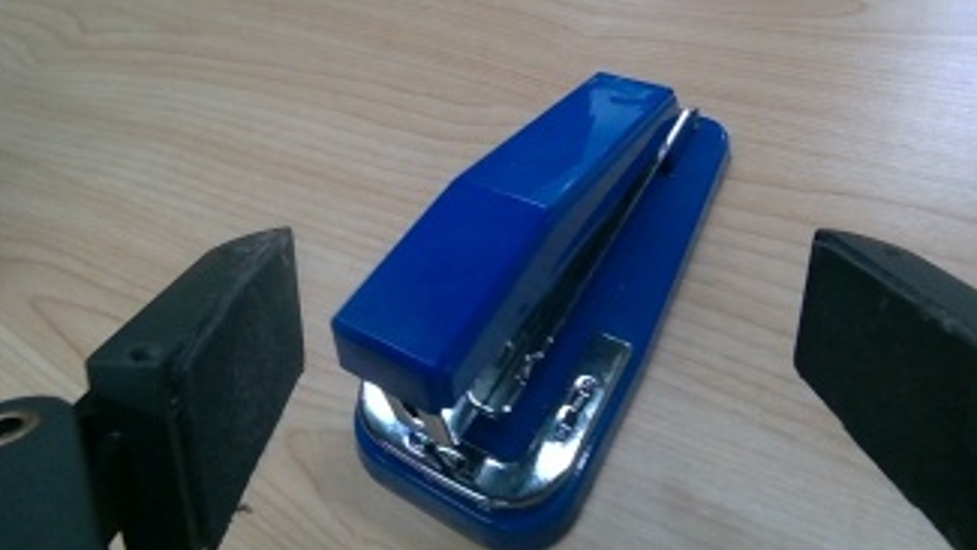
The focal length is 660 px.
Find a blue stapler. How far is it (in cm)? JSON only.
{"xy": [497, 326], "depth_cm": 11.8}
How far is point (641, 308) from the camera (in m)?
0.162
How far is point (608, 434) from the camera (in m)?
0.148
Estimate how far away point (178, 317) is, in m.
0.071
